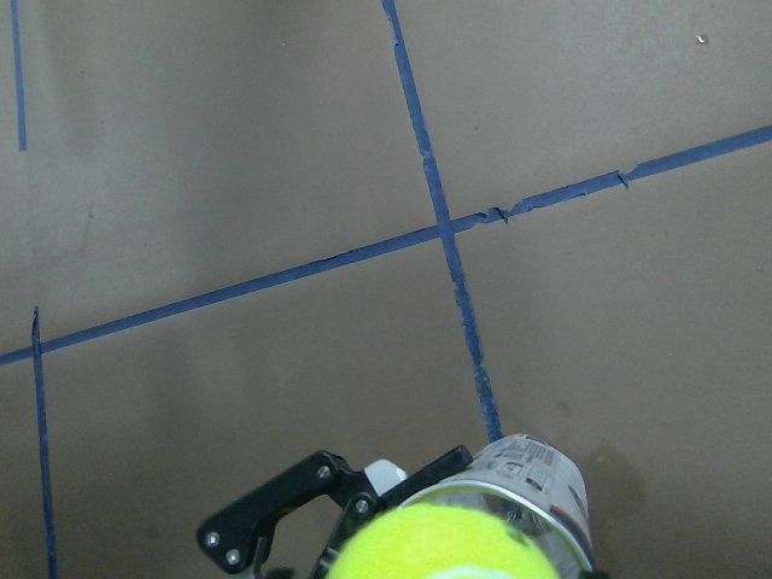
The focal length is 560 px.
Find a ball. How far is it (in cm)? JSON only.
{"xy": [416, 542], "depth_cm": 14.3}
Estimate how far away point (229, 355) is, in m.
0.46
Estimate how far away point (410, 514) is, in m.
0.16
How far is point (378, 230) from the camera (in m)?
0.43
